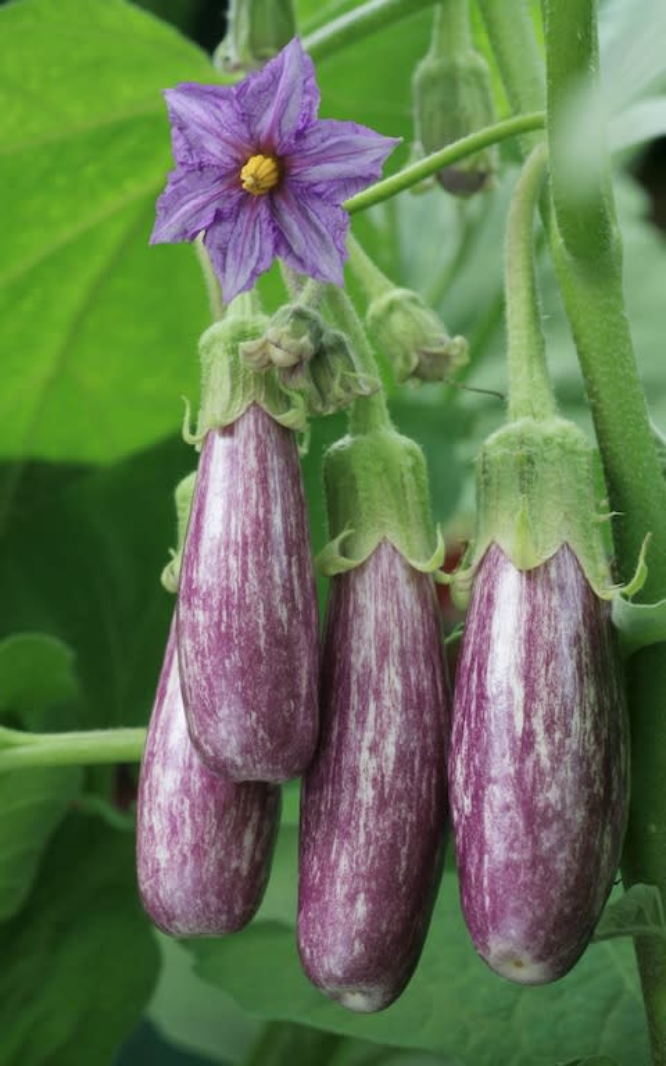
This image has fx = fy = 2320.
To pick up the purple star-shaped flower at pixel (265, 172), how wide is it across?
about 5 centimetres
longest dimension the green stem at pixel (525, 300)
about 5 centimetres
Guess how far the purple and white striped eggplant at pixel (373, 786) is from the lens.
about 43 centimetres
